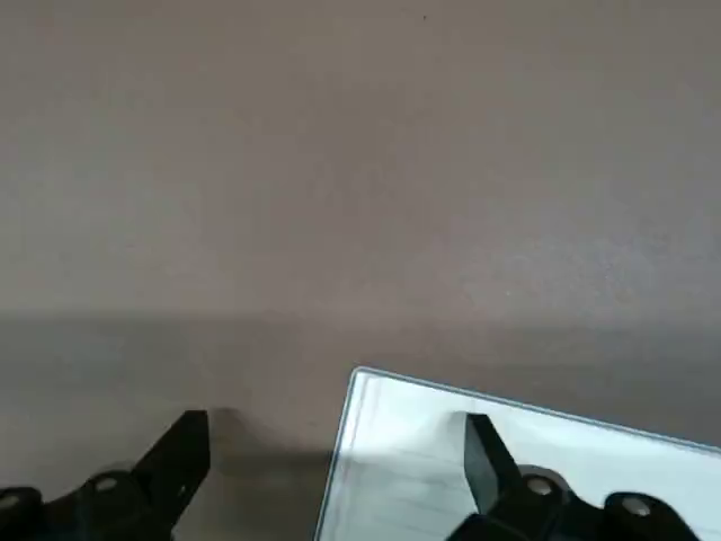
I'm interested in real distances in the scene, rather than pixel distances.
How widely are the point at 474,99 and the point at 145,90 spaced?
121 mm

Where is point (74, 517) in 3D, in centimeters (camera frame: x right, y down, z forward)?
(-6.0, 5.0, 9.0)

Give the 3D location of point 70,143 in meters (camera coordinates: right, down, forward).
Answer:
(-0.107, -0.049, 0.159)

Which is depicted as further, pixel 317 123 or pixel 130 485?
pixel 317 123

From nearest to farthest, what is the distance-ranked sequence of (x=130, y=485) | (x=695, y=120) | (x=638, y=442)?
(x=130, y=485)
(x=638, y=442)
(x=695, y=120)

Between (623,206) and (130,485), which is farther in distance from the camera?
(623,206)

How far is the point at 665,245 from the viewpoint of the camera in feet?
0.513

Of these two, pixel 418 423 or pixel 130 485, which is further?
pixel 418 423

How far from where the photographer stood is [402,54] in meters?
0.161

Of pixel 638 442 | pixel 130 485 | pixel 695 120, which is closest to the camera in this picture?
pixel 130 485

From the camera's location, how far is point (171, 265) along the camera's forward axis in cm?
15.6

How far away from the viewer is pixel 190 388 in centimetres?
15.3

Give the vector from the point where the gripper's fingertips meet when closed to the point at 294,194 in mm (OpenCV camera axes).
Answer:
(-16, -80, 2)

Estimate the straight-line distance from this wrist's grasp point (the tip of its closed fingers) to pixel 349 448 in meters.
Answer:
0.013

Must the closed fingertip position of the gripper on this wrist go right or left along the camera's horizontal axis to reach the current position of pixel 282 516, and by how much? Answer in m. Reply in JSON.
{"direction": "left", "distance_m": 0.019}

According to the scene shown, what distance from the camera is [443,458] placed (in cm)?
14.3

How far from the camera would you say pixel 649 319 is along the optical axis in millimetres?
155

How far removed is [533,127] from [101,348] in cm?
17.5

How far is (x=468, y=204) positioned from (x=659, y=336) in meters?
0.083

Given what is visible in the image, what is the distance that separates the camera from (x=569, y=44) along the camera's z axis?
162mm

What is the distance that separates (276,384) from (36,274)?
95 millimetres

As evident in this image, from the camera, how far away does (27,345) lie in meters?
0.154

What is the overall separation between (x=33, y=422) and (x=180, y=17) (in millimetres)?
156

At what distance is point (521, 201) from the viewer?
0.157 m

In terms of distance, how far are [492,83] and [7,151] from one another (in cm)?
18.0

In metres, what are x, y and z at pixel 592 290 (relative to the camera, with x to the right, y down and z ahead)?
(0.082, 0.005, 0.155)

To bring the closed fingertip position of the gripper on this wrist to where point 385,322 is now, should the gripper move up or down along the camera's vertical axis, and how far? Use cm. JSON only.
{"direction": "up", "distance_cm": 3.4}
